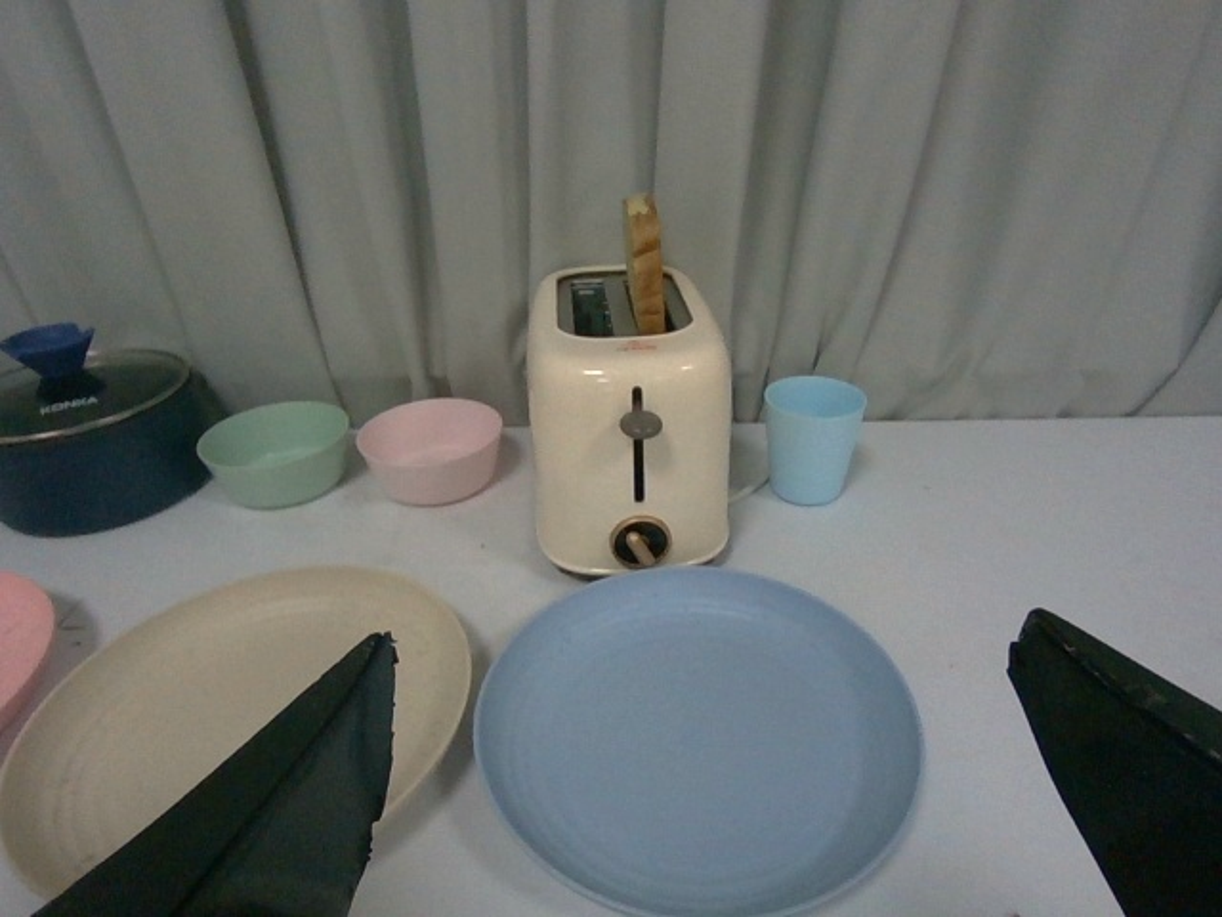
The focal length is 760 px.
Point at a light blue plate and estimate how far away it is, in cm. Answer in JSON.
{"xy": [697, 740], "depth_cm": 40.1}
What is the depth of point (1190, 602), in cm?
49.5
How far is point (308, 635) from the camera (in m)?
0.472
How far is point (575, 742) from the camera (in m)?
0.401
